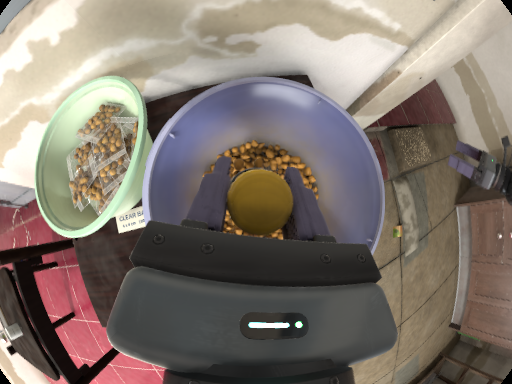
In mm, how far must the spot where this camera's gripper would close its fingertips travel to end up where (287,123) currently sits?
122

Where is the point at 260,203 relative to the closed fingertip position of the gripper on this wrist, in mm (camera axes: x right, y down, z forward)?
(2, 19, -49)

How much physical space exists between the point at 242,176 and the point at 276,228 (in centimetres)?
3.5

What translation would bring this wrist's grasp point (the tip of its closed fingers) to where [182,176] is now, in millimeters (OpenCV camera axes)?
(-85, -5, 52)

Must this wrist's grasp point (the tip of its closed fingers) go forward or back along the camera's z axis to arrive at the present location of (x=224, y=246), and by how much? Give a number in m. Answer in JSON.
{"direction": "back", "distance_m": 0.091}

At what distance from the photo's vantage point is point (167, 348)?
0.030 m

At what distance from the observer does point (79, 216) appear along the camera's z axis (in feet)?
0.672

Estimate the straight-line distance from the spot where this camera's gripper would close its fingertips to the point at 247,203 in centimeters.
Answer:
5.4

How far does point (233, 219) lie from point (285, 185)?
0.113ft

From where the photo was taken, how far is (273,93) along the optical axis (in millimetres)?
192

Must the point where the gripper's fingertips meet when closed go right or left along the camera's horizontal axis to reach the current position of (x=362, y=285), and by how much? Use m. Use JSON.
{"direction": "right", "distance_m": 0.039}

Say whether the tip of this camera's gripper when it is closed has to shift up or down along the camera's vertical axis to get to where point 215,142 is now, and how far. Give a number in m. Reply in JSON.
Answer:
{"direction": "up", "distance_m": 0.053}

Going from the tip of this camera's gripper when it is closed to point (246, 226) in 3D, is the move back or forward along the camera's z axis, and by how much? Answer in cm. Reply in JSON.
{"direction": "back", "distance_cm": 4.9}

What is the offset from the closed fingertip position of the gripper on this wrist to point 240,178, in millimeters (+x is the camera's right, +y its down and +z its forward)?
(-9, 5, -52)

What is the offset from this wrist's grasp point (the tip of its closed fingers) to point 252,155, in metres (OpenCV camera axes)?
(-0.006, -0.045, 0.140)

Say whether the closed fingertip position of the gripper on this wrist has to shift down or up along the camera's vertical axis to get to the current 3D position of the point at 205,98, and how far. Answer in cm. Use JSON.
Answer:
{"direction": "up", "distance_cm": 8.1}

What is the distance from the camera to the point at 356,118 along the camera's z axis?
23.44 inches

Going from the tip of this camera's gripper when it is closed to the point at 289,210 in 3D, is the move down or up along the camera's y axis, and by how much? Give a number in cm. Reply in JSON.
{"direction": "down", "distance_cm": 2.3}

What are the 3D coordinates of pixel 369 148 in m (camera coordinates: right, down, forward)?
(0.127, -0.049, 0.179)

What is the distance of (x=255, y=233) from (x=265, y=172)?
0.035 metres
